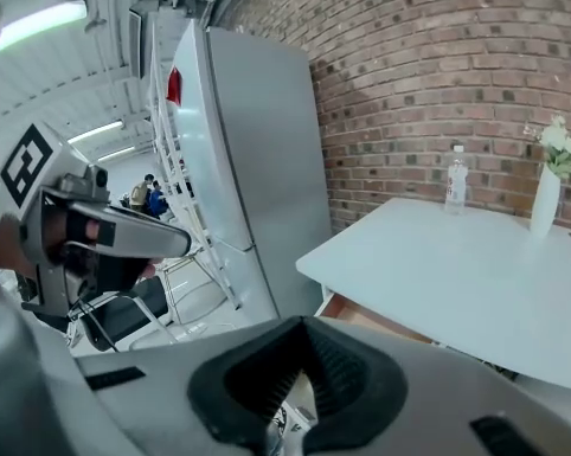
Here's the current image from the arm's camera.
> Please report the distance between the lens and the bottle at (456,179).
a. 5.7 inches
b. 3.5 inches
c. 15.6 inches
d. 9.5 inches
c.
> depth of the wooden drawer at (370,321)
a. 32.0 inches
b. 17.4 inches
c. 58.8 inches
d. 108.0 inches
b.
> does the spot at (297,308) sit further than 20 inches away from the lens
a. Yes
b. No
a.
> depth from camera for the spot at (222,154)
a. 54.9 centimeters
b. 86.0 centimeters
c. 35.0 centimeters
a.
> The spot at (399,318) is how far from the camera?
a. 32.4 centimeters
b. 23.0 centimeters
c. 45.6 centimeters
b.
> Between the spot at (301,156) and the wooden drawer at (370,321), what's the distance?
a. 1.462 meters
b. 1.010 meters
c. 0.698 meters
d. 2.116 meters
c.
